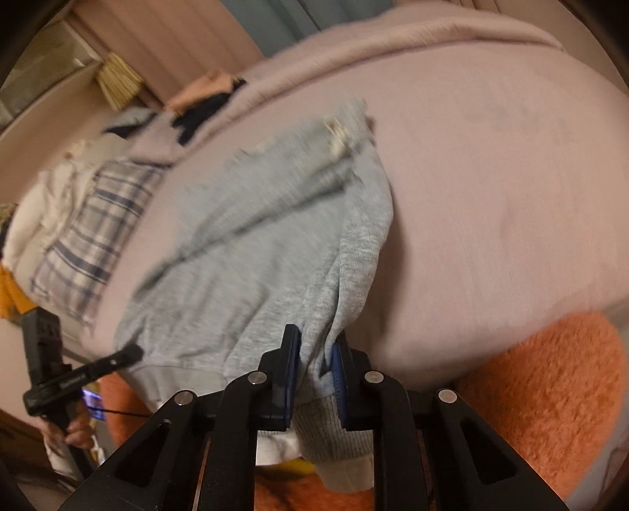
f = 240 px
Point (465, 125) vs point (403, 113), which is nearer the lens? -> Point (465, 125).
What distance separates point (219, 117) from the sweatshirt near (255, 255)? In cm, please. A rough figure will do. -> ~74 cm.
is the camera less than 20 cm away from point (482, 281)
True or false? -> True.
